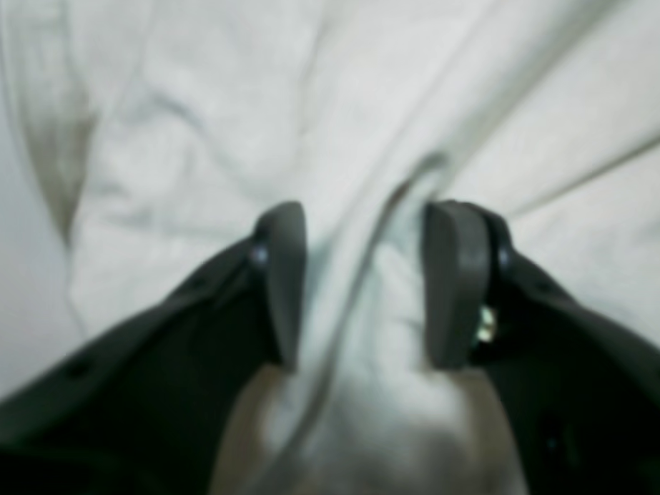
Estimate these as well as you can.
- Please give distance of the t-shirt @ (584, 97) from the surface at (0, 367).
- 21.1 centimetres.
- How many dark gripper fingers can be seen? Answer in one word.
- Two
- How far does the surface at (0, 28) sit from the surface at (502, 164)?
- 15.2 centimetres.
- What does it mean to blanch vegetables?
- Boil them briefly, then cool them in ice water
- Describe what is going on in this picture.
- A gripper with dark fingers is around a raised fold of pale, wrinkled cloth. The cloth fills most of the view, and the picture is quite blurry. A plain light grey area shows along the left edge.
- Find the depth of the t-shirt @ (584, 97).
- 10.7 centimetres.
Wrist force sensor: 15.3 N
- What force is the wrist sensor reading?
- 15.3 N
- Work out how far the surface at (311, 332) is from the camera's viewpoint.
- 11.3 centimetres.
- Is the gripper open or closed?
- Partly closed, with cloth between its fingers
